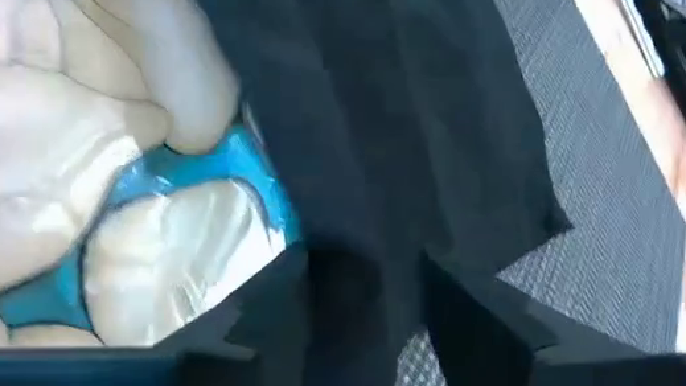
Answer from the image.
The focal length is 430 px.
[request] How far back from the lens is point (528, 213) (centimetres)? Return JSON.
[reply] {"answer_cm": 25.0}
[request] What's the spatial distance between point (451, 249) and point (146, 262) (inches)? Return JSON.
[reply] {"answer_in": 5.2}
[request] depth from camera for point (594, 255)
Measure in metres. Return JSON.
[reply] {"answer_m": 0.301}
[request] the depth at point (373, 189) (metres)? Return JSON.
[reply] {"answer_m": 0.169}
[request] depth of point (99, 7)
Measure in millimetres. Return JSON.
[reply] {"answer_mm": 114}
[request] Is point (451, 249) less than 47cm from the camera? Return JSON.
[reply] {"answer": true}
